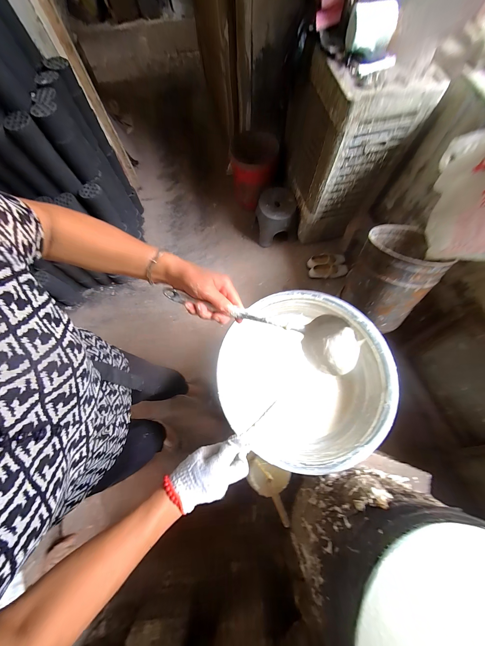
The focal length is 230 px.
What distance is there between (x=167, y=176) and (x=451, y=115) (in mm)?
1956

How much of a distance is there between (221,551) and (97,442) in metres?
1.126

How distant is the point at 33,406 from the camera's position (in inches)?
8.57

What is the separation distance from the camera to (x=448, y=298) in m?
1.097

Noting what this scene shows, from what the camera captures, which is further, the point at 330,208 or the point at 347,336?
the point at 330,208

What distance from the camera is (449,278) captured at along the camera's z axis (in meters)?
1.077

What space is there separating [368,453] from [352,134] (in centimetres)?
119.3

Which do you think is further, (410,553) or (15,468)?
(410,553)

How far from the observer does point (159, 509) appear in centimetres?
34.9

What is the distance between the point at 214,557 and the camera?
107.5cm

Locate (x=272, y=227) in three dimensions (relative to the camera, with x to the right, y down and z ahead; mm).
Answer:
(200, -632, 1501)

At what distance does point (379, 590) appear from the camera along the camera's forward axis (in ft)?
1.191

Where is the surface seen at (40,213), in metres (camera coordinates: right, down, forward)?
(-0.278, -0.151, 0.314)

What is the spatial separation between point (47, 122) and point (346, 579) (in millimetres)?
1752

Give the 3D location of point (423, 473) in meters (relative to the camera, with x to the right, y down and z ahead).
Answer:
(0.682, 0.568, 0.856)

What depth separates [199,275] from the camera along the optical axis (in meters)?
0.359

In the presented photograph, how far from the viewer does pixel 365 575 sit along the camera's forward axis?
0.384 metres

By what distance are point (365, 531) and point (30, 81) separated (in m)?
1.962

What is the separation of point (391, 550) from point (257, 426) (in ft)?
1.179

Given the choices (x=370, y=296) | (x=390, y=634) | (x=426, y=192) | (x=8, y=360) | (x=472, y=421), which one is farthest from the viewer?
(x=426, y=192)

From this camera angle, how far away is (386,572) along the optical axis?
1.215ft

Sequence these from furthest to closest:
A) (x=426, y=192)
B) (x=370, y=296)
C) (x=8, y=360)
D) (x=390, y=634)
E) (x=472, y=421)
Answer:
1. (x=426, y=192)
2. (x=472, y=421)
3. (x=370, y=296)
4. (x=390, y=634)
5. (x=8, y=360)
